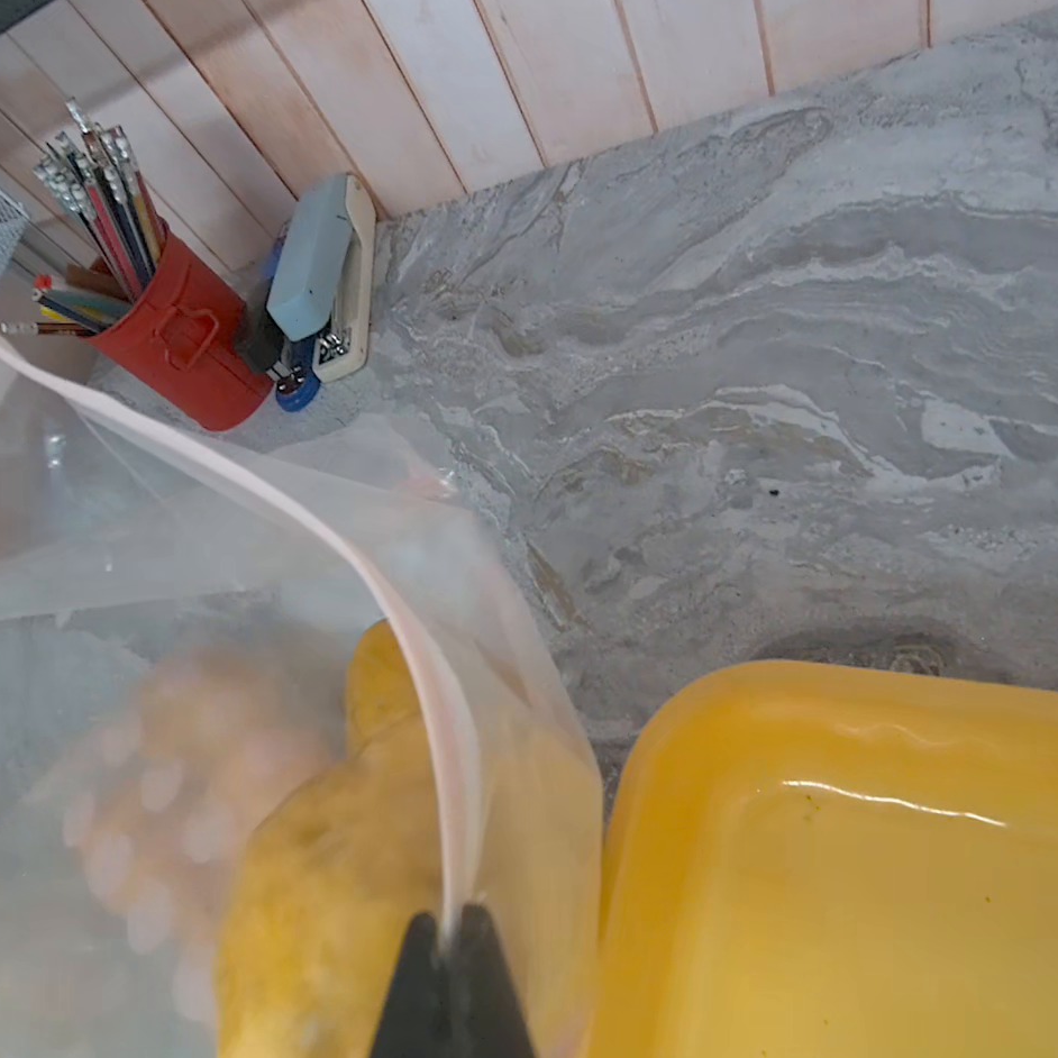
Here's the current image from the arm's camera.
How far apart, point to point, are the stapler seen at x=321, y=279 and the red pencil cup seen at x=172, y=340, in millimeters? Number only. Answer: 108
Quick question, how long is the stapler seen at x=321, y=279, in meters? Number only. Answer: 0.136
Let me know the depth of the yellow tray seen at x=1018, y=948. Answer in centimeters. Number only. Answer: 24.0
